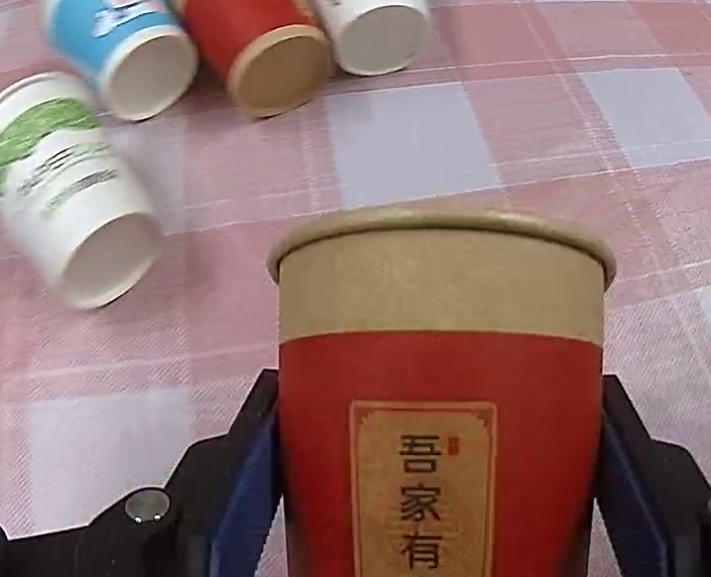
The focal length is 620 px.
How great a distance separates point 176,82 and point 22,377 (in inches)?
6.69

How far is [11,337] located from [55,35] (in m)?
0.16

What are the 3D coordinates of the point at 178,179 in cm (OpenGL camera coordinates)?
(-8.9, 5.2, -29.6)

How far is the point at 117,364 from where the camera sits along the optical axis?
0.811 ft

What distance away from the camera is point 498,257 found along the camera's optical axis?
0.299ft

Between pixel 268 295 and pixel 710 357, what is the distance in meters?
0.20

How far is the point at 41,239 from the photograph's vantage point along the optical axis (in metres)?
0.22

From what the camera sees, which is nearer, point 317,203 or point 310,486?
point 310,486

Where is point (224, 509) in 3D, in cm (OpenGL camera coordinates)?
(-1.9, -3.2, -8.4)

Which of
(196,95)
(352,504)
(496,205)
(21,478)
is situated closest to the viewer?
(352,504)

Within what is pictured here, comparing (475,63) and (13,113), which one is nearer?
(13,113)

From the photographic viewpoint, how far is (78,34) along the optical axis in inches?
11.05

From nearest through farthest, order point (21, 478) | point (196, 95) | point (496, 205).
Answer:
point (21, 478) → point (496, 205) → point (196, 95)

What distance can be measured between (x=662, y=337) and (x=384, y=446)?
0.669 ft

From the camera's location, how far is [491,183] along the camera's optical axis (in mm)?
292

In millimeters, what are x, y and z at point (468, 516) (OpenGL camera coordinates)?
(16, -34, -87)

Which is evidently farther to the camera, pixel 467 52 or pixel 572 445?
pixel 467 52

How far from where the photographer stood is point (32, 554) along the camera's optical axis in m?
0.08

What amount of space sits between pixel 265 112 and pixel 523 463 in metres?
0.26

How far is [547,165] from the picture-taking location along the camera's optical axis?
0.30m

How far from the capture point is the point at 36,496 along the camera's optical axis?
0.714 ft

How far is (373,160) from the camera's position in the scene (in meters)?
0.30

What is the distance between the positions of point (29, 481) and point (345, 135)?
222mm
